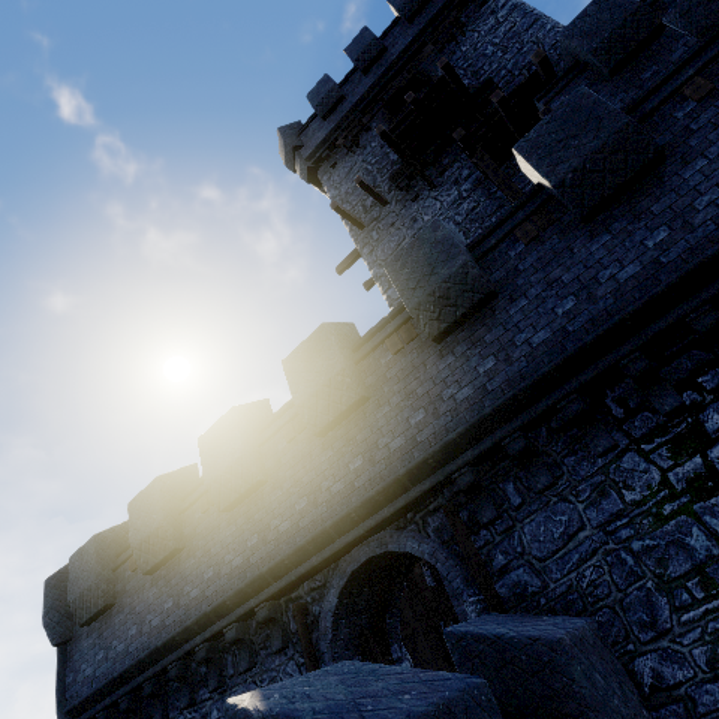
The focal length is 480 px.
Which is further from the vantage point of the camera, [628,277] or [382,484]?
[382,484]

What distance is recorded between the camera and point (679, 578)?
19.4 feet

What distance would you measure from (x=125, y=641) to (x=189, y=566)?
2799 millimetres

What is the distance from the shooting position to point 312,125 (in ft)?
68.7

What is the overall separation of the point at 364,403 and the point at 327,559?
285 centimetres

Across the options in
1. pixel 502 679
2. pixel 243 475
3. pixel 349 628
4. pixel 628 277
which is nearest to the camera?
pixel 502 679

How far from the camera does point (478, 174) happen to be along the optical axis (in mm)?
15022

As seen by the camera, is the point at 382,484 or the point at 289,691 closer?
the point at 289,691

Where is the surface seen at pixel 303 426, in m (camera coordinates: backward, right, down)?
(-9.86, -1.13, 1.32)

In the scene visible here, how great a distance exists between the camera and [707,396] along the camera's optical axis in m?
6.13

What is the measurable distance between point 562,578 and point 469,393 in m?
2.85

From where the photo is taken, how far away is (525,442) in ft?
23.4

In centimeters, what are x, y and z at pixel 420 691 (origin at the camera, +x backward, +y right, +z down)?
(-339, 42, 224)

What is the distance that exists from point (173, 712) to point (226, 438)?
6.03 m

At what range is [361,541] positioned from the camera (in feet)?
28.7

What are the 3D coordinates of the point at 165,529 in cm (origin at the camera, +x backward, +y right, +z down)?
(-1129, -441, 384)

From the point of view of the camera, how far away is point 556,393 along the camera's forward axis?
695cm

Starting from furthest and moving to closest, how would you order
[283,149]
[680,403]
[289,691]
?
[283,149] → [680,403] → [289,691]

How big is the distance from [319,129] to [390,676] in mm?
20949

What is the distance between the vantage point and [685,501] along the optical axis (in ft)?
19.8

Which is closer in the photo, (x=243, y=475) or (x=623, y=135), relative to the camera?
(x=623, y=135)

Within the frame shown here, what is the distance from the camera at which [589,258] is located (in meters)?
7.02

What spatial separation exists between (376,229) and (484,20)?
8.51 meters
